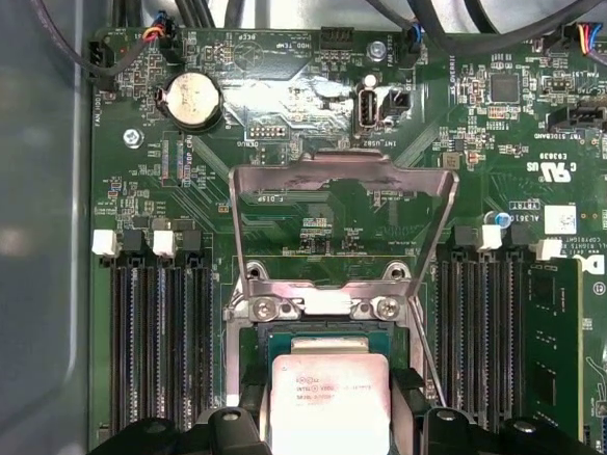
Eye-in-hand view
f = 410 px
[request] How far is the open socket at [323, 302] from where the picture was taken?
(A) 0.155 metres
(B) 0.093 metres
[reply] (A) 0.155 metres
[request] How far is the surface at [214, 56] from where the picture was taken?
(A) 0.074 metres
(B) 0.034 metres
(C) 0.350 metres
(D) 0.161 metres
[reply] (D) 0.161 metres
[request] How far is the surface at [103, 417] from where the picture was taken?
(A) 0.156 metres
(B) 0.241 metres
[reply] (A) 0.156 metres
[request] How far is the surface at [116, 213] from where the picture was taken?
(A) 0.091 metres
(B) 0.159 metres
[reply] (B) 0.159 metres
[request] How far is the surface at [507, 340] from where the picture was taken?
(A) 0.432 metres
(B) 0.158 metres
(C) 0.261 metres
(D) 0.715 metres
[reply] (B) 0.158 metres
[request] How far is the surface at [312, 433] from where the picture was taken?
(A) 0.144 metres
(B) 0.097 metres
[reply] (A) 0.144 metres
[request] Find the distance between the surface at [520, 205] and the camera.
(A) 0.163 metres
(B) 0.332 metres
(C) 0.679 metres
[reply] (A) 0.163 metres
